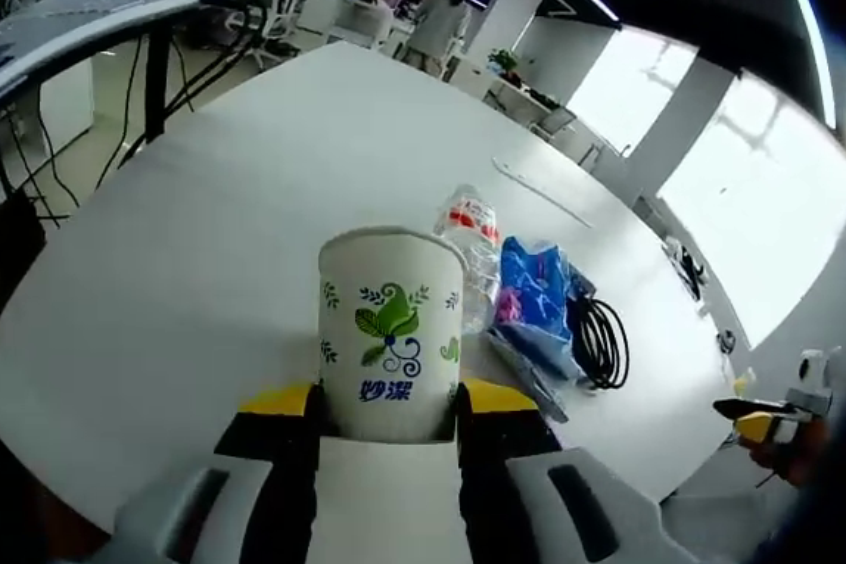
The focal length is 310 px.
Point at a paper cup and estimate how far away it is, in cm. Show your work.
Location: (389, 280)
Edges: (320, 335), (460, 335)
Size in pixels = 460 - 320 = 140 px
Actual size ~ 5.2 cm
Depth = focal length * actual size / size in pixels = 310 * 5.2 / 140 = 11.5 cm
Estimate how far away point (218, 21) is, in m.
1.894
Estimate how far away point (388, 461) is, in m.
0.149
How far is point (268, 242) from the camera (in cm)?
22.2
